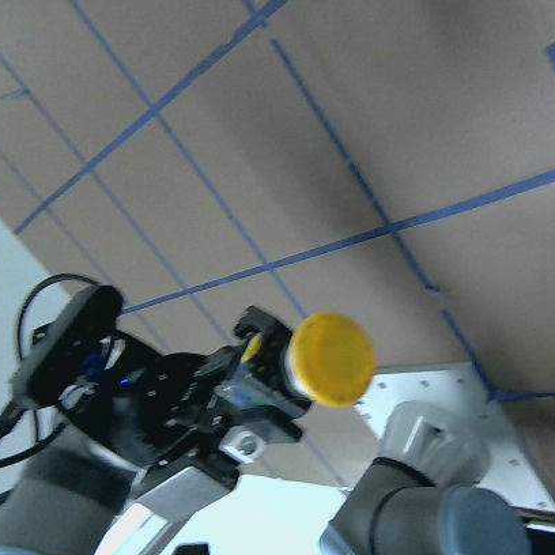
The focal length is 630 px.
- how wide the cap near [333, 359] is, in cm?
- approximately 5 centimetres
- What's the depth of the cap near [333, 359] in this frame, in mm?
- approximately 344 millimetres
